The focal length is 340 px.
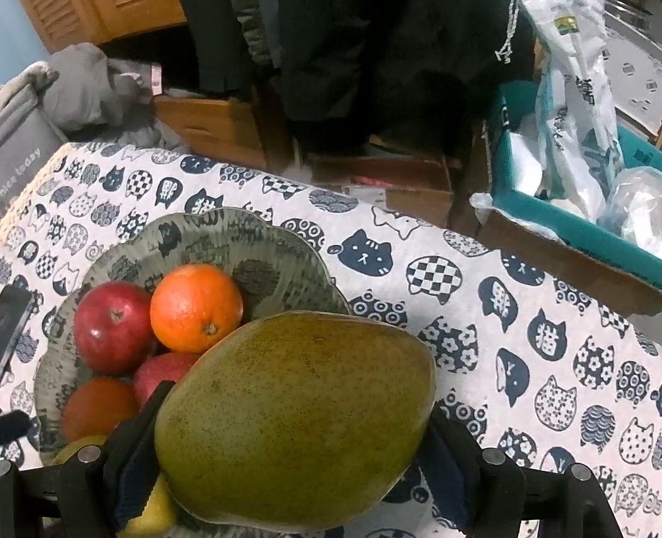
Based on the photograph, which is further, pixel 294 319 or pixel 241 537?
pixel 241 537

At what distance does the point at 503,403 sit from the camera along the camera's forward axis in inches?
7.17

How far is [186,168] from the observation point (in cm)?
30.4

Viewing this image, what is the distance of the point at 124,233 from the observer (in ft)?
0.967

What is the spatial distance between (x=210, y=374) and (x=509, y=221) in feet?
1.160

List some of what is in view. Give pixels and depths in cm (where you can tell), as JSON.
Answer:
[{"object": "glass bowl", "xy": [284, 269]}, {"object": "large green pear", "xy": [300, 416], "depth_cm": 7.4}]

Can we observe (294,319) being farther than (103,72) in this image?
No

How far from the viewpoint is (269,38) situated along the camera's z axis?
377mm

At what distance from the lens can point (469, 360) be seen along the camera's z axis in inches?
7.53

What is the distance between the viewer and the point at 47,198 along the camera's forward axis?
1.062 feet

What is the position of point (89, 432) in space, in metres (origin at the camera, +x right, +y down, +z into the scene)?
(-0.145, 0.098, 0.148)

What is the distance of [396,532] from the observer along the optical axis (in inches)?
5.65

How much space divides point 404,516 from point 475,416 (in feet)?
0.235

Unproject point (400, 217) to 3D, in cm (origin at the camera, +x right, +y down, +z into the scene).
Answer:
(5.5, -4.0, 25.9)

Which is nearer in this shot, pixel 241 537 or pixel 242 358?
pixel 242 358

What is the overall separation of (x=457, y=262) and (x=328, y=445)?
0.185m

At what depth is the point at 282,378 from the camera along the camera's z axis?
7.9cm

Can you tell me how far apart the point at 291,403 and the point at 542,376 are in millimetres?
203
